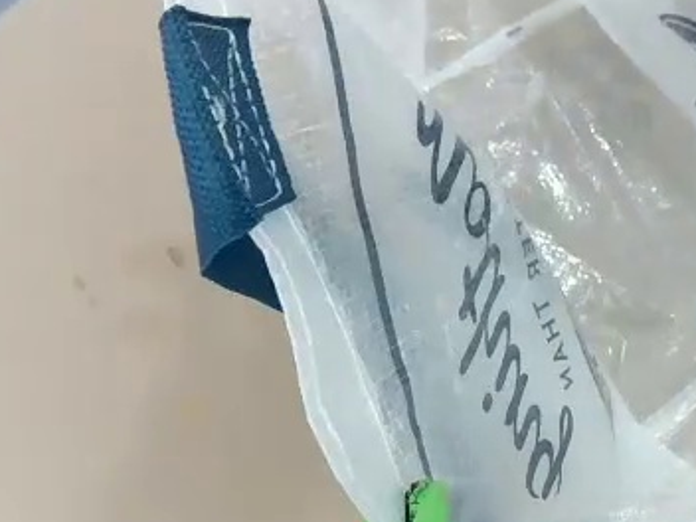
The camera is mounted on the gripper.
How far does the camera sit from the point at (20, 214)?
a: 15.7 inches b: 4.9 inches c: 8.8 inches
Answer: a
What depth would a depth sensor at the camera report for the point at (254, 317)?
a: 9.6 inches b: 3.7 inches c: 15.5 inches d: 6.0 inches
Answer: c
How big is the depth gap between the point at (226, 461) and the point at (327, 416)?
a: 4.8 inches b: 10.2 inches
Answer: b
